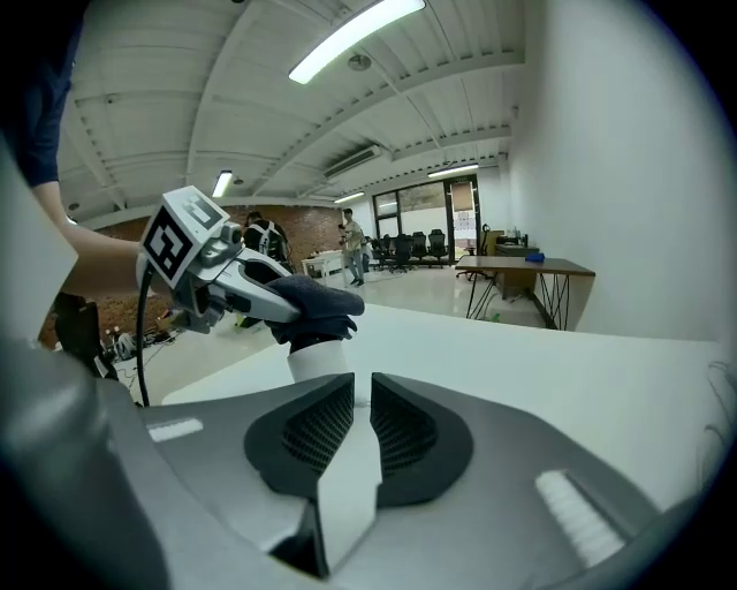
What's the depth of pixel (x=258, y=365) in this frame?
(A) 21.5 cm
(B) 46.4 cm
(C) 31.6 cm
C
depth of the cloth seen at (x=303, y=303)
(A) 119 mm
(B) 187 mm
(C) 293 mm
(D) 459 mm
B
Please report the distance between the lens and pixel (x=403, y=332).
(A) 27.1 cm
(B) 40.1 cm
B
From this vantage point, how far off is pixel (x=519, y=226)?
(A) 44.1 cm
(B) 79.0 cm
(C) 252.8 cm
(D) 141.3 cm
C
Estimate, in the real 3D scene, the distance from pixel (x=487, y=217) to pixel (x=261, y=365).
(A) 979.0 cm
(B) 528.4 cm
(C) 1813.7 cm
B
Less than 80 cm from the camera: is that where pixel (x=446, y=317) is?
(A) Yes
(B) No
A
